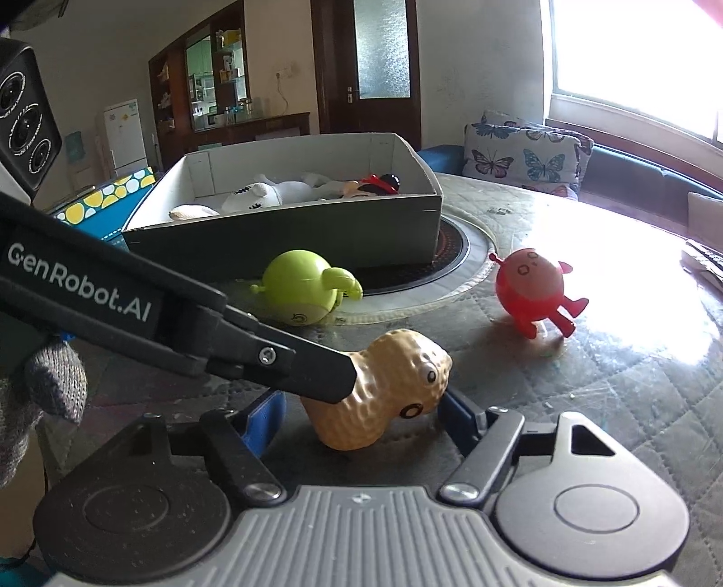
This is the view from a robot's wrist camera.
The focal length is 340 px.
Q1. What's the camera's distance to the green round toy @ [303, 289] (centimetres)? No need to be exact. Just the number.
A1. 20

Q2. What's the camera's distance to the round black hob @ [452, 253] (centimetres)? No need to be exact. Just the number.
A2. 32

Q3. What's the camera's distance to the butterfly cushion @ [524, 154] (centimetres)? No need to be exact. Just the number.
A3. 132

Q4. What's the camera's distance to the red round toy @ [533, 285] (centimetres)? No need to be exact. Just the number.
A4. 19

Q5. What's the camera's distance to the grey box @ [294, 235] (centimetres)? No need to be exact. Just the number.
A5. 26

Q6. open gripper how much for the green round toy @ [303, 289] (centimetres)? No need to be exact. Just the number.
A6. 5

